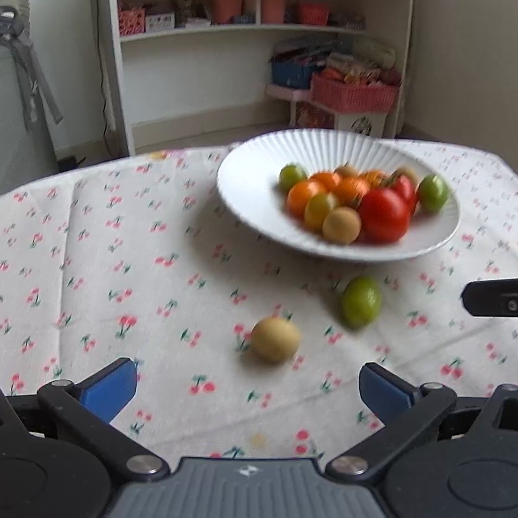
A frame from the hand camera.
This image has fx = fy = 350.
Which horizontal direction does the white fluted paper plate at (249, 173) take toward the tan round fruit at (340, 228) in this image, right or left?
right
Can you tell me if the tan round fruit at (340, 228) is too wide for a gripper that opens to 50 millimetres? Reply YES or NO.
NO
